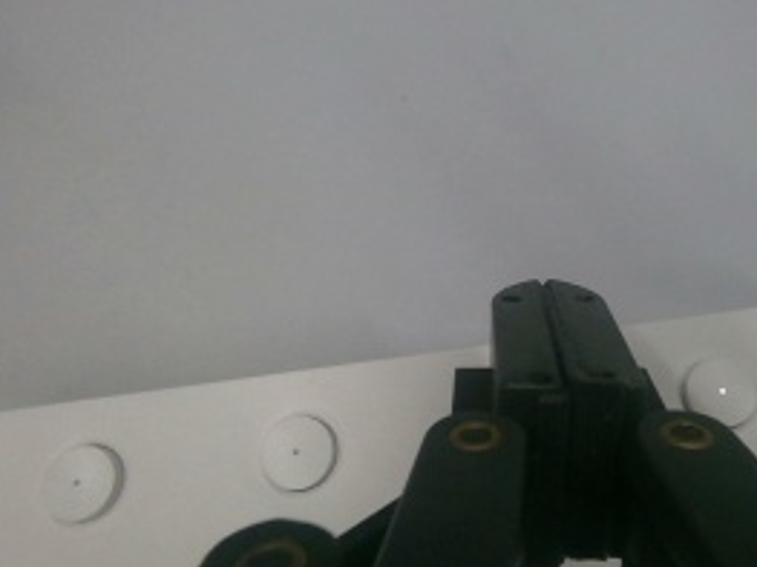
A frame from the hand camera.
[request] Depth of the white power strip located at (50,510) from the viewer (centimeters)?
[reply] 11.8 cm
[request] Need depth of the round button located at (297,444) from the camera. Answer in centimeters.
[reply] 12.2 cm
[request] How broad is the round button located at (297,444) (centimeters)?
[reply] 1.4 cm
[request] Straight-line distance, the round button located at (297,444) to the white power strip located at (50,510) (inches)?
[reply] 1.9 in
